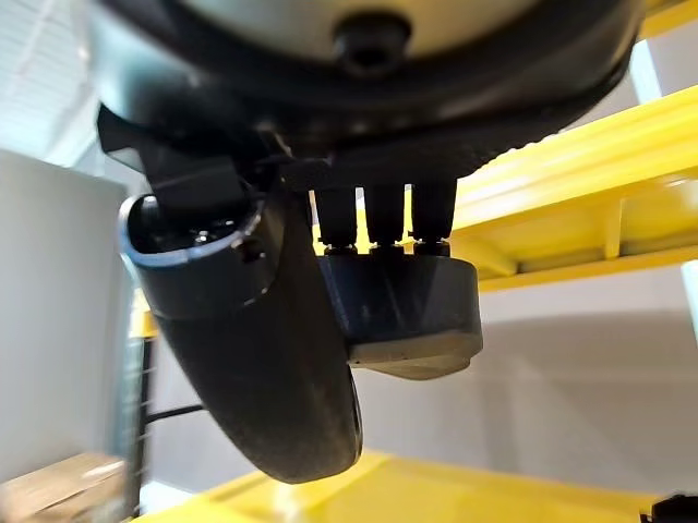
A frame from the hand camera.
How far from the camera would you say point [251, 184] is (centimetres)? 5.6
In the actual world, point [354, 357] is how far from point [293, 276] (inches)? 2.0
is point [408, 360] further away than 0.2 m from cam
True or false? false
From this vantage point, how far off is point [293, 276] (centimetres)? 6.1
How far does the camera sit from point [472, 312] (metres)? 0.117
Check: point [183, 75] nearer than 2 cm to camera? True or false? false
